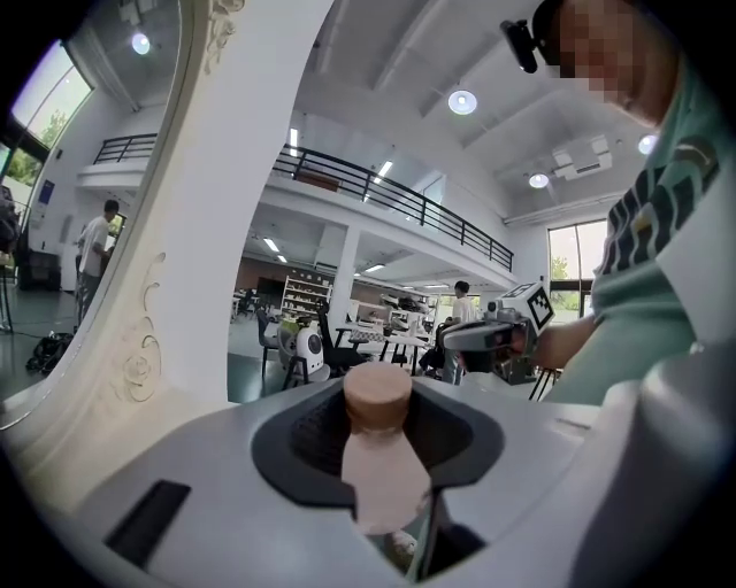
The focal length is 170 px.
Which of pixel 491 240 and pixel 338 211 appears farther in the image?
pixel 491 240

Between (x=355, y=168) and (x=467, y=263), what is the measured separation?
3.287 meters

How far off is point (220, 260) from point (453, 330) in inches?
31.28

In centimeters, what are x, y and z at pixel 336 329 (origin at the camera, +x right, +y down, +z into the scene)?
(-49.6, 53.2, 248.4)

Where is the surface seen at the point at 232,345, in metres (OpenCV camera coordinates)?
(-2.645, 1.011, 2.763)

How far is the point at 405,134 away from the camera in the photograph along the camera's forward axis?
11.191ft

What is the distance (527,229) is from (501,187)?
5.381 ft

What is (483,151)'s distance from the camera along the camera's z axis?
344.8 cm

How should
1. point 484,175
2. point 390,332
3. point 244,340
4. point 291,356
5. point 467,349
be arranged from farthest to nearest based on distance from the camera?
point 484,175, point 244,340, point 390,332, point 291,356, point 467,349

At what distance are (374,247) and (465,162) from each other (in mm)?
3708

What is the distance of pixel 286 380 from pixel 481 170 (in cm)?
665.4

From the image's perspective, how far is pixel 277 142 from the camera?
716 mm

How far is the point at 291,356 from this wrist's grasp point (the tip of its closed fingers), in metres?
1.452

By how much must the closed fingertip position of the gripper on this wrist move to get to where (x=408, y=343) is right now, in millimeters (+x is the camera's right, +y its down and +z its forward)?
(568, 713, 2392)

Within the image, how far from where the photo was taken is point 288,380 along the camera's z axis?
1.302 m

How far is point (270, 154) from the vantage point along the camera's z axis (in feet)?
2.299

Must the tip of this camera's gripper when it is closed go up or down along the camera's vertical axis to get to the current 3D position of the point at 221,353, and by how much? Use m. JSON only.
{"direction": "down", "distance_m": 0.243}

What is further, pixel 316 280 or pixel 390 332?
pixel 316 280

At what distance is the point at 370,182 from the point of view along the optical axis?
10.092 feet

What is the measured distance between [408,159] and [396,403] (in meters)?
5.624

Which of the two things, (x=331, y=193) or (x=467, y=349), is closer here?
(x=467, y=349)

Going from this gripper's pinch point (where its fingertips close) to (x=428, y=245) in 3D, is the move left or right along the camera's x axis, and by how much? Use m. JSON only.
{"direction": "right", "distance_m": 1.178}

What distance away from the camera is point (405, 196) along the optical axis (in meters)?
3.390

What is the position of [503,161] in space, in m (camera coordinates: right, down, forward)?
(3.756, -3.733, 3.479)

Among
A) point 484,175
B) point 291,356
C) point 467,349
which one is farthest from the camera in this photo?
point 484,175

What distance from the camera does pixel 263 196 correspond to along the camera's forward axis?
2269 millimetres

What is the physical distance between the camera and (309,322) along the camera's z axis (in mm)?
1531
